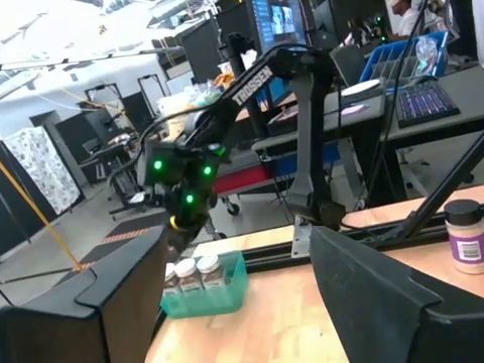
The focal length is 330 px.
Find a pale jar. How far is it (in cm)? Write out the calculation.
Position in the image: (465, 234)
Endpoints: (461, 198), (473, 273)
Size in the image = sqrt((473 - 461)^2 + (273 - 198)^2) = 76 px
Real size ≈ 11.8 cm
Depth = focal length * real size / size in the image = 330 * 11.8 / 76 = 51.2 cm
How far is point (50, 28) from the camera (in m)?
4.704
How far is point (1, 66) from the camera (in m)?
4.569
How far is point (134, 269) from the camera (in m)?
0.072
